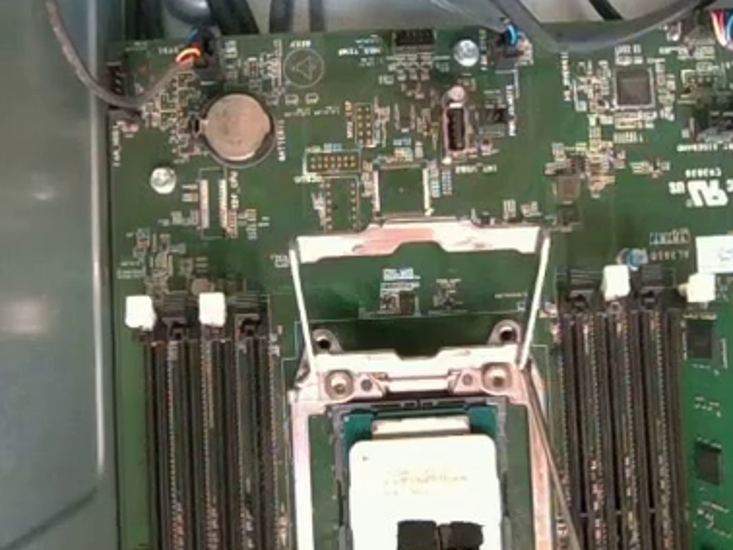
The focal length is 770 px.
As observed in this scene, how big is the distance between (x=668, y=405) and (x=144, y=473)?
0.157m

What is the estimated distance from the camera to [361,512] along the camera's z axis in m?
0.223

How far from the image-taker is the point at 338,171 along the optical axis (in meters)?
0.235

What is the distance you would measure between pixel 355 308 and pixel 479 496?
0.066 metres

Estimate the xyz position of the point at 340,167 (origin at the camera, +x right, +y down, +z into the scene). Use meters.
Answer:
(-0.008, -0.033, 0.235)

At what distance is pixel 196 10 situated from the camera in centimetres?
25.3

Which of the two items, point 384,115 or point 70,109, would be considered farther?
point 384,115

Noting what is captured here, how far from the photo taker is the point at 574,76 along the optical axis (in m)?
0.235

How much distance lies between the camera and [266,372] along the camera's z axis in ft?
0.754

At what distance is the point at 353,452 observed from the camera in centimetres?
22.3

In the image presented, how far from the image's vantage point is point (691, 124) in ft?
0.767

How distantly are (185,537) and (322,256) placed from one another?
0.301ft

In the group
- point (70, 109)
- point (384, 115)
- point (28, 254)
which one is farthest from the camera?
point (384, 115)

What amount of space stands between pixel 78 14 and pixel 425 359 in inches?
5.60

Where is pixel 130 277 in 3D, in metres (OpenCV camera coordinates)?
(-0.071, 0.001, 0.235)

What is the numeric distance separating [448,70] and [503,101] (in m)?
0.019

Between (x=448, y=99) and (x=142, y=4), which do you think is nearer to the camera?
(x=448, y=99)

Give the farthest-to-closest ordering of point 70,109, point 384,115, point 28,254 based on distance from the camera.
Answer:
point 384,115
point 70,109
point 28,254

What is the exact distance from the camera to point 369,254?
233 millimetres

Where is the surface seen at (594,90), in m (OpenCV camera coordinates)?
(0.071, -0.057, 0.235)

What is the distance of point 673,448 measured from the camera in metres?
0.225

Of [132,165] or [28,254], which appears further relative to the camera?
[132,165]

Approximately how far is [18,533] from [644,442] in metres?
0.169
